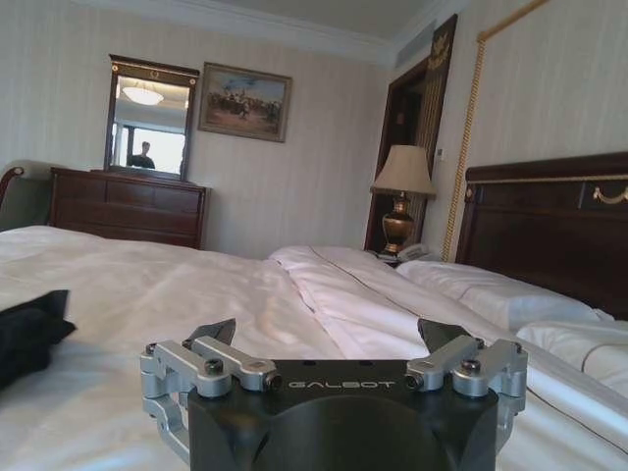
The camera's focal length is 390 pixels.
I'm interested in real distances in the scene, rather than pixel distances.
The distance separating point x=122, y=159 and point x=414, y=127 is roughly 2.7m.
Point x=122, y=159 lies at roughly 3.4m from the camera.
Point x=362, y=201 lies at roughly 3.9m from the camera.
